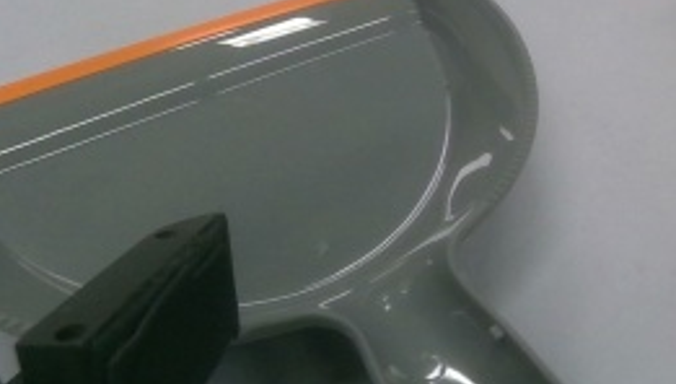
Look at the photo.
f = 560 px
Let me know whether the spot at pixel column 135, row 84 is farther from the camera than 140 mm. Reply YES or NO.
YES.
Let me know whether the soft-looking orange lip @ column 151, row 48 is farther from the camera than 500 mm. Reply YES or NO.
NO.
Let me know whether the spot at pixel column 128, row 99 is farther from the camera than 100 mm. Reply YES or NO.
YES.
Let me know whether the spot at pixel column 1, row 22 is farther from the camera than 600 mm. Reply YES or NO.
NO.
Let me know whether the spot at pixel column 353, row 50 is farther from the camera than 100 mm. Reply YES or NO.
YES.
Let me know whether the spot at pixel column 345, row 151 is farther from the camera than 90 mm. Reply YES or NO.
YES.
